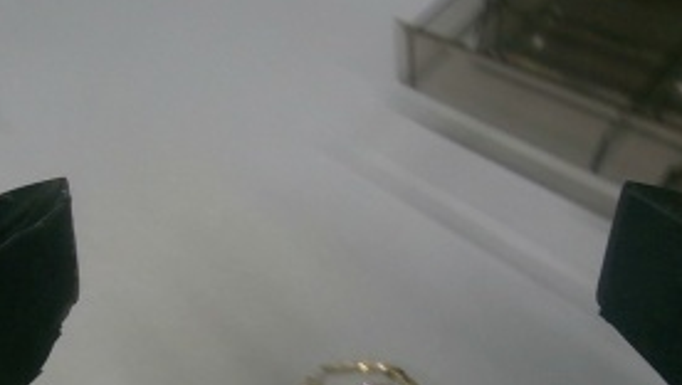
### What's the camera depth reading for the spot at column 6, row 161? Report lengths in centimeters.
25.9 cm

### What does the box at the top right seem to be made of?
Clear plastic

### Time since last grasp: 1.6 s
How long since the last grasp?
1.6 s

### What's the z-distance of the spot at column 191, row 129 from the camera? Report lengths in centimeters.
26.3 cm

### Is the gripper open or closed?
Open

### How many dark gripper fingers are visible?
Two gripper fingers are visible.

